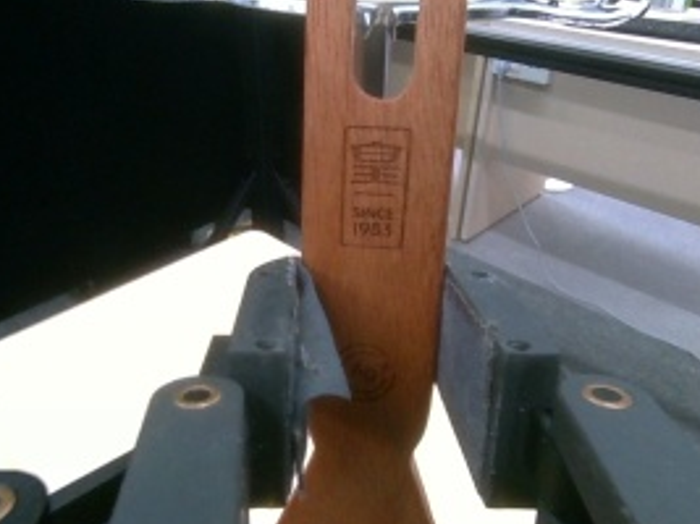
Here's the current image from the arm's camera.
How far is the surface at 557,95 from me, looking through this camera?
approx. 1700 millimeters

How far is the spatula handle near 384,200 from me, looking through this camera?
approx. 94 millimeters

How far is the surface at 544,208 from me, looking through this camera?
approx. 2393 millimeters

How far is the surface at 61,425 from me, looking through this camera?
approx. 501 millimeters

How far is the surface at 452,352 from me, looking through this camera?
approx. 94 millimeters

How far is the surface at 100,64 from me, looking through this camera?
approx. 1029 millimeters

